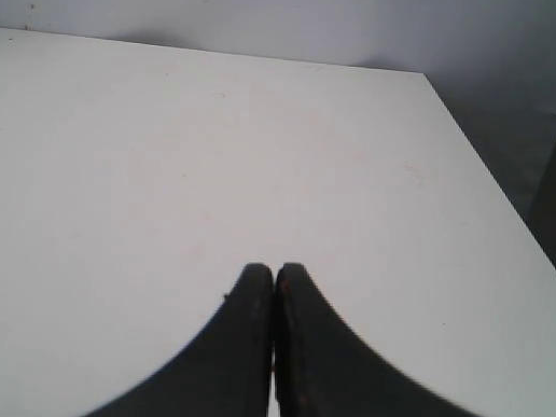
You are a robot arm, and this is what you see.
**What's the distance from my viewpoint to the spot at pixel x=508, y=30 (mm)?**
About 681 millimeters.

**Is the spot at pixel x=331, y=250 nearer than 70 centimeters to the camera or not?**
Yes.

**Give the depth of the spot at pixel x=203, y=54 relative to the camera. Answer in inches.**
About 26.9 inches.

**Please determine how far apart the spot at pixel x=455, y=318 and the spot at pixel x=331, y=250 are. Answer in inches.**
About 3.8 inches.

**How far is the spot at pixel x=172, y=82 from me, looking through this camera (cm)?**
About 60.2 centimeters.

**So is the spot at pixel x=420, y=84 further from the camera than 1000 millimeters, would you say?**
No.

